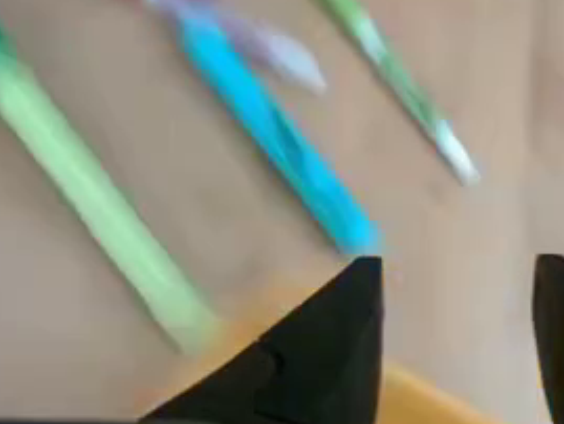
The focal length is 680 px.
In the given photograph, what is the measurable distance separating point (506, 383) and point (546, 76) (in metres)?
0.19

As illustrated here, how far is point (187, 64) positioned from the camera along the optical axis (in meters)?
0.29

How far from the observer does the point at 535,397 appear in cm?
8.1

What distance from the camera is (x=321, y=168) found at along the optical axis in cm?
28.9

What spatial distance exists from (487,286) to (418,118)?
90 mm

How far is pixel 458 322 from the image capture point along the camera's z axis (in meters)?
0.31

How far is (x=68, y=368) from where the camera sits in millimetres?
244

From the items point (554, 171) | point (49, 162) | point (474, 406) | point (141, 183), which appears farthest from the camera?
point (554, 171)

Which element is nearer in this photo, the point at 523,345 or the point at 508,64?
the point at 523,345

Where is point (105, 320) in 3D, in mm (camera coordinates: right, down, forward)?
(-61, 38, 253)

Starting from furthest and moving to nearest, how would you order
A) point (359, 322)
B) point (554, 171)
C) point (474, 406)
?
point (554, 171)
point (474, 406)
point (359, 322)

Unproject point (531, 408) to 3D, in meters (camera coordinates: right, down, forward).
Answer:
(0.031, 0.024, 0.082)

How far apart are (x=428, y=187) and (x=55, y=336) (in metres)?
0.18

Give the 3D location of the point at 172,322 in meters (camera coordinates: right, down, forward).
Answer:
(-0.038, 0.039, 0.252)

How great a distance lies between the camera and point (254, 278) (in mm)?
279

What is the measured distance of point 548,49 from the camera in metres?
0.40

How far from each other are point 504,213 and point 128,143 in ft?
0.63

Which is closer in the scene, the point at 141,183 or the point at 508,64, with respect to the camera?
the point at 141,183

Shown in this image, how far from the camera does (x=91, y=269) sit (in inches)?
10.06

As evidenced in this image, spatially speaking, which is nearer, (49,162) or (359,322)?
(359,322)

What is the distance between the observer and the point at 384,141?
326mm

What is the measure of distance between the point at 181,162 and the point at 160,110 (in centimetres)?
2.3
